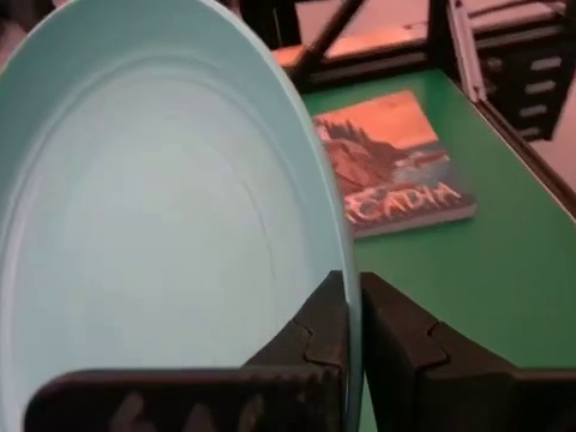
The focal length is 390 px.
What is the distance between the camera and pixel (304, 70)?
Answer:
0.587 m
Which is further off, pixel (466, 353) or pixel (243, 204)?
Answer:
Pixel (243, 204)
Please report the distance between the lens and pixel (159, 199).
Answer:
0.163 m
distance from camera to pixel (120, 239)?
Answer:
0.173 m
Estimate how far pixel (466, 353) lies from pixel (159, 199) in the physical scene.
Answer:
0.134 m
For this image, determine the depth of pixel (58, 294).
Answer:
0.188 m
